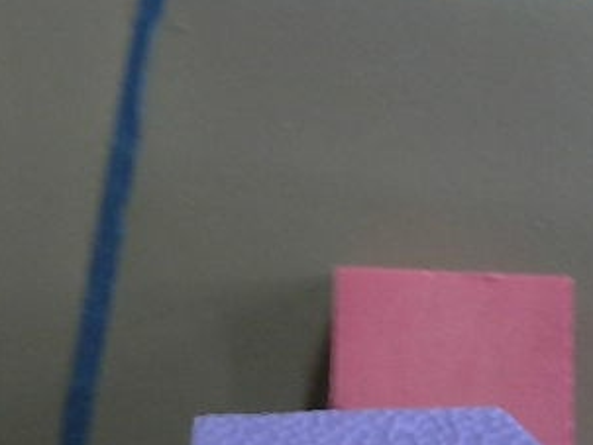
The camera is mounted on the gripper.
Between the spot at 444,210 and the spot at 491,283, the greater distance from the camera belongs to the spot at 444,210.
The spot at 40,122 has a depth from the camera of 31 centimeters.
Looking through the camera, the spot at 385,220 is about 30 centimeters away.
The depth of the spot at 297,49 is 31 centimeters.
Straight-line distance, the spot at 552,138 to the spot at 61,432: 19 centimeters.
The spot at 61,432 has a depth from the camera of 31 centimeters.
